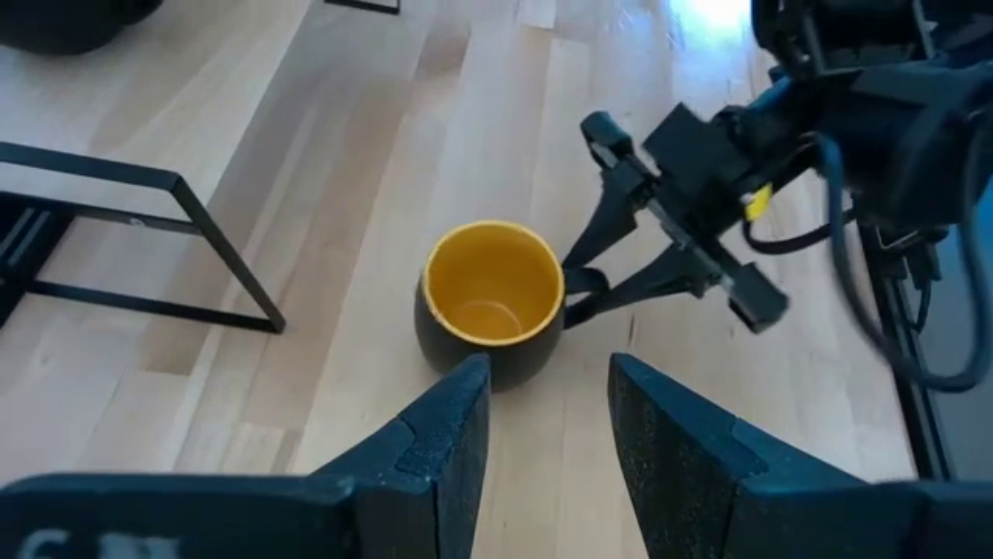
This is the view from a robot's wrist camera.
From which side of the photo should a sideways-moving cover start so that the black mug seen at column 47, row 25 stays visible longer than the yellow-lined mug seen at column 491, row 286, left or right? Right
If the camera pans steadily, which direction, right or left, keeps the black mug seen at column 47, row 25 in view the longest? Left
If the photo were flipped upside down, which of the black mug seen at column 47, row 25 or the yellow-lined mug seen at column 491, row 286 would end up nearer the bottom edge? The black mug
